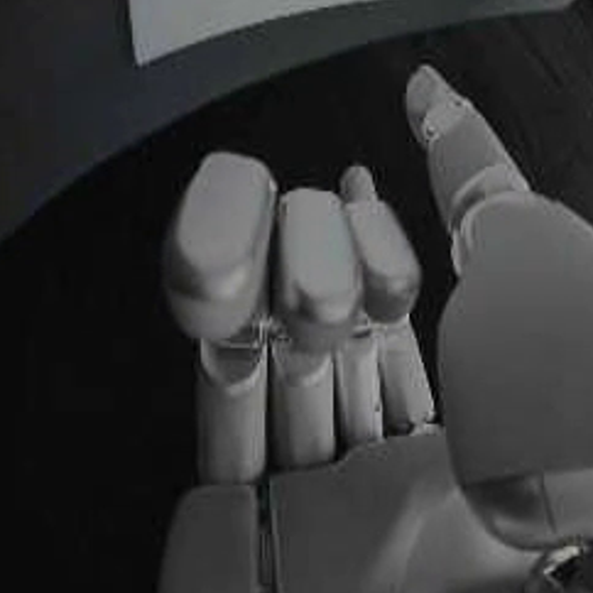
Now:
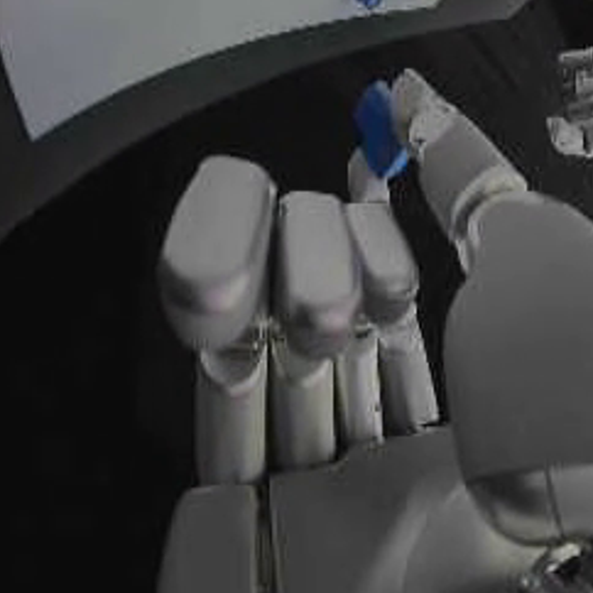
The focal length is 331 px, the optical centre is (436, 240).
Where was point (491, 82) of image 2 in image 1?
[537, 72]
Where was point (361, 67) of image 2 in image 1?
[413, 51]
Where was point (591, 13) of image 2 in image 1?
out of view
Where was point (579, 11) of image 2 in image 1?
out of view
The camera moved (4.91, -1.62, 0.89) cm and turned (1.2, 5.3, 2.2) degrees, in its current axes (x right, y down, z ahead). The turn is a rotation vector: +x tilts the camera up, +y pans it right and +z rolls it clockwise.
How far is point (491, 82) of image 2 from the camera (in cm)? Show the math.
In image 1: (537, 72)
Lens distortion: too large to triangulate
Depth by eye ≈ 130.0 cm
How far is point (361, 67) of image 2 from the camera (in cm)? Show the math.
In image 1: (413, 51)
Lens distortion: too large to triangulate
Depth by eye ≈ 84.9 cm
